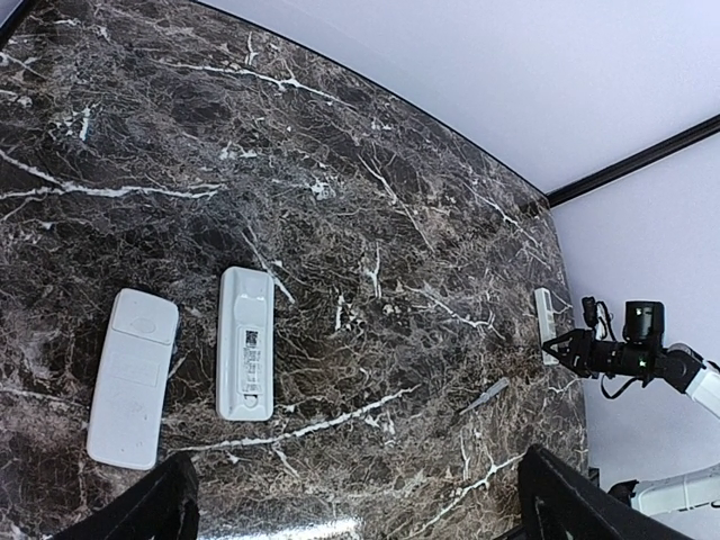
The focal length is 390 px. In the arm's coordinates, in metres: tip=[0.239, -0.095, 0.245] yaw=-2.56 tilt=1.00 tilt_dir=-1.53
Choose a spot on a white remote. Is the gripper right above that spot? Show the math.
White remote: at (124, 430)
Where the gripper would land: (171, 432)
Gap right in the picture: about -0.041 m
Gap up in the picture: about -0.002 m
Picture right, in the arm's axes = (cos(yaw), sin(yaw)) = (cos(-2.56), sin(-2.56)) = (-0.836, -0.549)
Picture up, in the arm's axes = (-sin(yaw), cos(yaw)) = (0.549, -0.836)
Move = gap right * picture right + gap up * picture up = -0.041 * (-0.836, -0.549) + (-0.002) * (0.549, -0.836) = (0.033, 0.024) m
New position = tip + move = (0.239, -0.095) + (0.033, 0.024) = (0.272, -0.071) m
Length of the move = sqrt(0.033^2 + 0.024^2) = 0.041 m
Lined up (within 0.02 m)? 0.041 >= 0.02, so no
